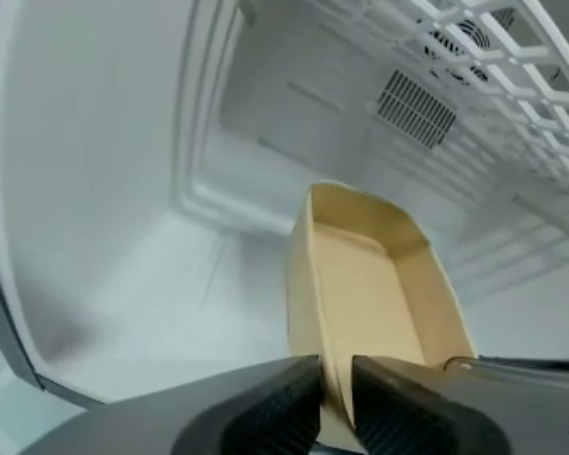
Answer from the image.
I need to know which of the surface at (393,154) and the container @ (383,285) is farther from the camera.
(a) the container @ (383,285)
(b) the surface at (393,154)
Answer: (b) the surface at (393,154)
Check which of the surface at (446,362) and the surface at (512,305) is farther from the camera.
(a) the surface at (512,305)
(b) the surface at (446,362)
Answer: (a) the surface at (512,305)
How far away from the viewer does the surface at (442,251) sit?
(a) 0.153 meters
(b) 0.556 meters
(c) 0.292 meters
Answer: (c) 0.292 meters
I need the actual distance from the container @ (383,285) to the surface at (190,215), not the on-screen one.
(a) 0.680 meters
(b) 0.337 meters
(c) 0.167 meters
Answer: (c) 0.167 meters
